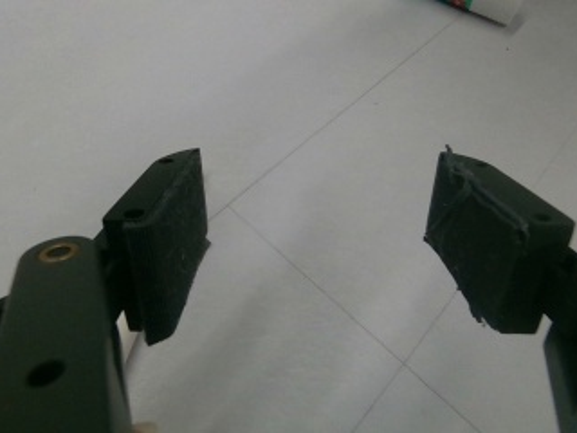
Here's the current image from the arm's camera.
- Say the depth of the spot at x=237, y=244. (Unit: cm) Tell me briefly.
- The spot at x=237, y=244 sits about 15.7 centimeters away.
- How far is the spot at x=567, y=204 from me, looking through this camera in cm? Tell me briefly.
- Approximately 17.5 centimeters.
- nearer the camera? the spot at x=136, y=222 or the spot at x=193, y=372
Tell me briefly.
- The spot at x=136, y=222 is the nearer one.
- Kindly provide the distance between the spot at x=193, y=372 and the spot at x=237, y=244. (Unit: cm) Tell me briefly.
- Best guess: 5.0 centimeters.
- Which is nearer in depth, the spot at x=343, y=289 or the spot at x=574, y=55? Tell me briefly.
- The spot at x=343, y=289 is in front.
